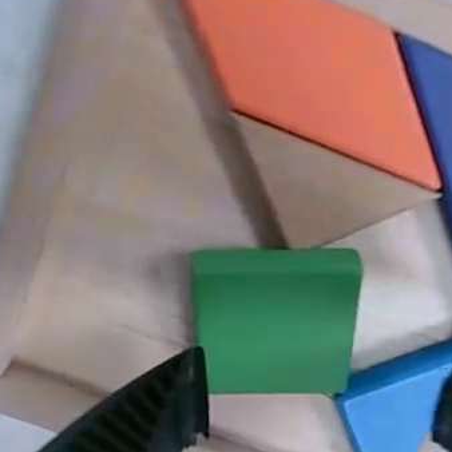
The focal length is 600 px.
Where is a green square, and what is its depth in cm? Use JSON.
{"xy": [273, 309], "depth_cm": 13.6}
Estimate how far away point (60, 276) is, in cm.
14.4
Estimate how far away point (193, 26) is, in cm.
12.7
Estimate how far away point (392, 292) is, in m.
0.15
